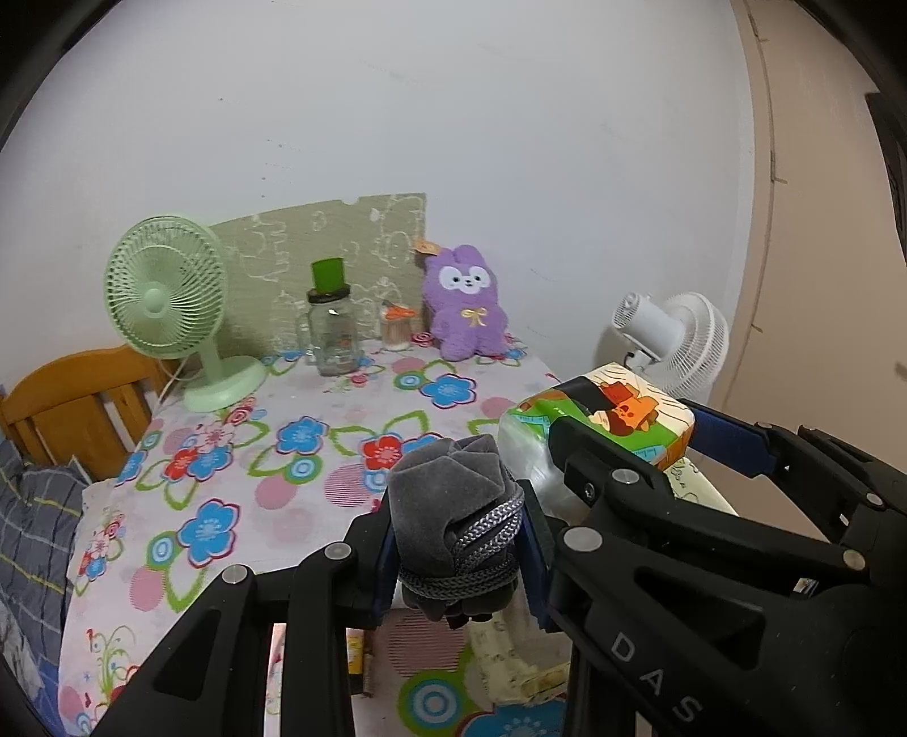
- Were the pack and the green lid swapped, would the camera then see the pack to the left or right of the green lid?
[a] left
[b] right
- [a] left
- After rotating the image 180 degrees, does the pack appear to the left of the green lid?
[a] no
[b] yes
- [b] yes
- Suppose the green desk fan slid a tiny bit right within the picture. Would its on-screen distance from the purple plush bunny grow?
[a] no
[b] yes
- [a] no
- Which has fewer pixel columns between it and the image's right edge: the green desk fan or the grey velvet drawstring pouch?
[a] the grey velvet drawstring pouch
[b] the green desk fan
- [a] the grey velvet drawstring pouch
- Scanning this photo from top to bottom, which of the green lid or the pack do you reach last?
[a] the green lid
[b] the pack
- [b] the pack
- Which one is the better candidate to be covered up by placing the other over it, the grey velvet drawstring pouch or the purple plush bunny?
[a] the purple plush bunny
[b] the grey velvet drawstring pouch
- [b] the grey velvet drawstring pouch
